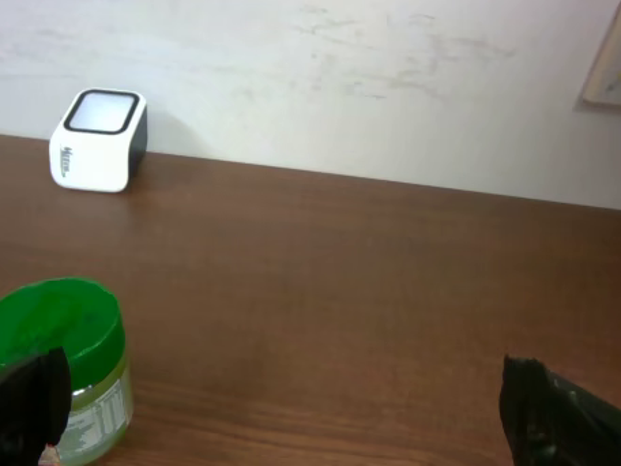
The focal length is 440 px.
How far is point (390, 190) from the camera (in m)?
0.601
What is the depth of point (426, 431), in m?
0.281
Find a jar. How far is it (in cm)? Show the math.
Pixel: (57, 314)
Edges: (15, 291), (125, 426)
Span in pixels = √((125 - 15)² + (426 - 291)²) = 174 px
Real span ≈ 9.2 cm
Distance from the camera = focal length · real span / span in pixels = 440 · 9.2 / 174 = 23.3 cm
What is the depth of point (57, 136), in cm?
49.6
